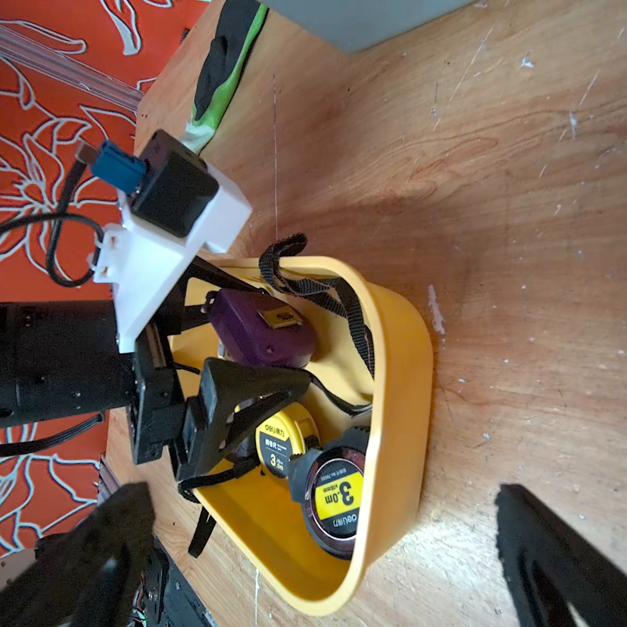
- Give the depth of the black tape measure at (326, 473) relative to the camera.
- 196 mm
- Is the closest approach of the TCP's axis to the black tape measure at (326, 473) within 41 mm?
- no
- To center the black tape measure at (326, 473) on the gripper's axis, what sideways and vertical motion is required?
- left: 2 mm, then down: 78 mm
